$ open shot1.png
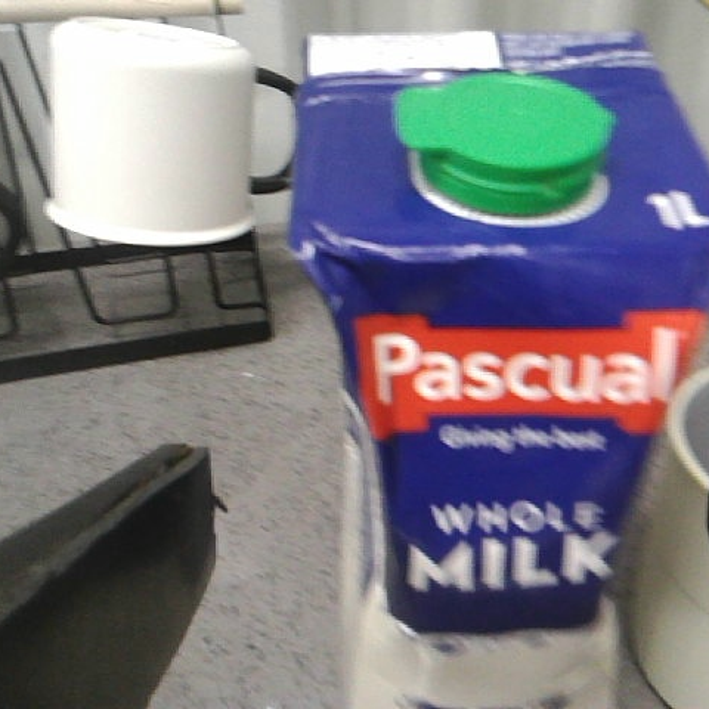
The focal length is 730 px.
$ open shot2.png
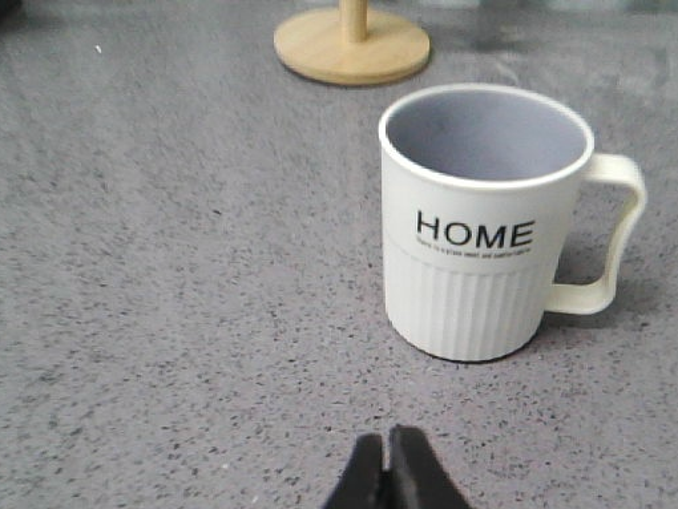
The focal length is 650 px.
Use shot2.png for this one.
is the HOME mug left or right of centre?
Right.
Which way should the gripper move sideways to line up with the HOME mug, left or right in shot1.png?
Left.
